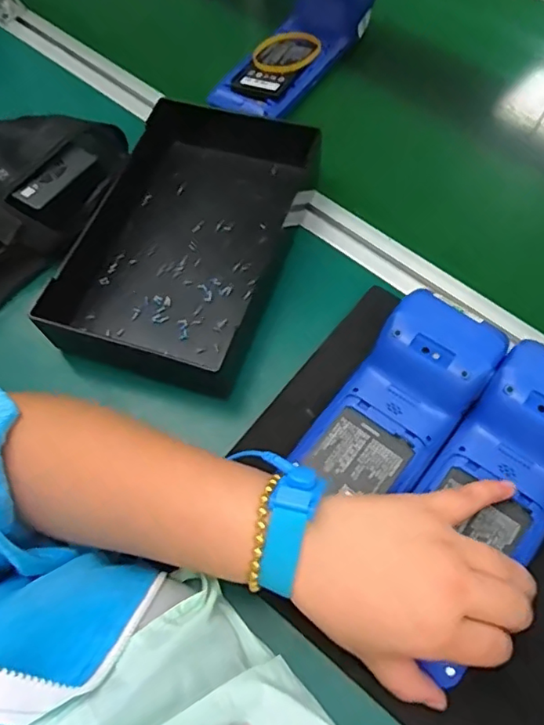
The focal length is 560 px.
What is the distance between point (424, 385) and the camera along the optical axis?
394mm

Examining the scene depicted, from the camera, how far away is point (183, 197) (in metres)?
0.536

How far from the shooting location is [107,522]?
32.4 centimetres

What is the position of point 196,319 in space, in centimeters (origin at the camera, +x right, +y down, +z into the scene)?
(-6.4, -3.7, 47.7)

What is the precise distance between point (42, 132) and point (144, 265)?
0.171m

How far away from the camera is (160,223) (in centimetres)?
52.2

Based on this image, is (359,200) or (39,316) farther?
(359,200)

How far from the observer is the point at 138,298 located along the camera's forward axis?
489 mm

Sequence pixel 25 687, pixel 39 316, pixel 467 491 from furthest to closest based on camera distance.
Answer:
pixel 39 316, pixel 467 491, pixel 25 687

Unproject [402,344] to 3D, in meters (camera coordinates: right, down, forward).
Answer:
(0.092, -0.013, 0.395)

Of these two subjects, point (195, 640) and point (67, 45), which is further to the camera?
point (67, 45)

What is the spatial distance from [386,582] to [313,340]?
0.701 feet

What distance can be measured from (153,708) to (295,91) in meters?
0.565

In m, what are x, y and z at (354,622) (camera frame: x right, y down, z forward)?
(0.044, 0.138, 0.297)

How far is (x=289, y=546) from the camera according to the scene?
0.998 ft

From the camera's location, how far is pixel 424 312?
403 millimetres

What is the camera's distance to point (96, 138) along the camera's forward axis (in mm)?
538

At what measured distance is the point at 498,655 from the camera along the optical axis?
0.302m

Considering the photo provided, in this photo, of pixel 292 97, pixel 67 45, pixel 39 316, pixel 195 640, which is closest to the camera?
pixel 195 640

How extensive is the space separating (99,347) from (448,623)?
30.2cm

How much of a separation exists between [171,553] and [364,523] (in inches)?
4.46

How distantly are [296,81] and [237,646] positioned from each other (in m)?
0.535
